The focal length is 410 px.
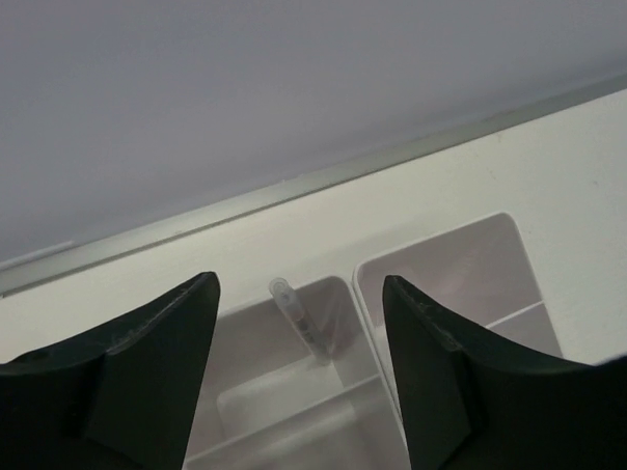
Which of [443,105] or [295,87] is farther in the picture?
[443,105]

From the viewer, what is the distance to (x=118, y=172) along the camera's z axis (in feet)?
1.021

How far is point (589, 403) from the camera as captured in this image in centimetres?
4.4

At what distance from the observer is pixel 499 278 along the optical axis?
231 millimetres

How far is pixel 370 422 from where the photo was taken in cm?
26.9

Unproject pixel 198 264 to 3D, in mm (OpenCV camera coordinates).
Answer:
(-96, 24, 342)

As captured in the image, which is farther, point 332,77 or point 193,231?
point 193,231

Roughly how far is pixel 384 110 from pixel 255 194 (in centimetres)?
14.4

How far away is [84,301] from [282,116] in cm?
21.8

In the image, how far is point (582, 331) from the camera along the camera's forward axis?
321mm

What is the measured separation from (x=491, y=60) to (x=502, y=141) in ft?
0.277

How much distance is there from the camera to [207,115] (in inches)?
11.73

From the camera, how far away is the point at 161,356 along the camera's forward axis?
9.9cm

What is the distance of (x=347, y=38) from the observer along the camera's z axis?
0.288 meters

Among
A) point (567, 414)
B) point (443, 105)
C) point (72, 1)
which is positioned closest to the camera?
point (567, 414)

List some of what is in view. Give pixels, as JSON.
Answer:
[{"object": "clear pen", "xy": [299, 319]}]

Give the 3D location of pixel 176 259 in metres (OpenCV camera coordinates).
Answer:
(-0.115, 0.021, 0.343)

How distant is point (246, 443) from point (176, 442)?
0.184 metres
